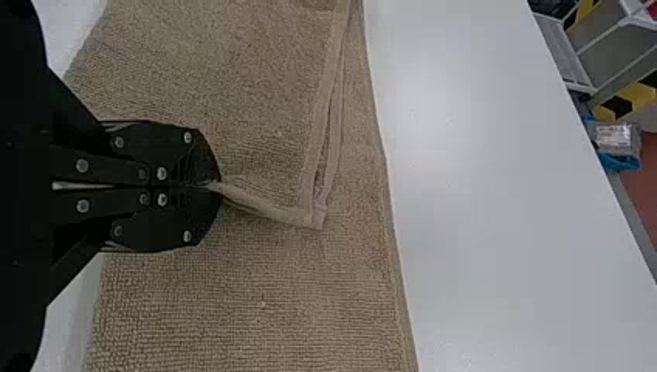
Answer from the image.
What's the depth of pixel x=571, y=135 in this frame? I need it in inches.
Answer:
Around 13.7 in.
Which would the camera see as farther away: pixel x=437, y=22 or pixel x=354, y=81?
Answer:
I'd go with pixel x=437, y=22.
Pixel x=552, y=227 and pixel x=493, y=330: which one is nearer to the camera?
Answer:
I'd say pixel x=493, y=330.
Measure pixel x=493, y=330 to pixel x=552, y=227, straight line. I need it in inches.
Answer:
My estimate is 4.6 in.
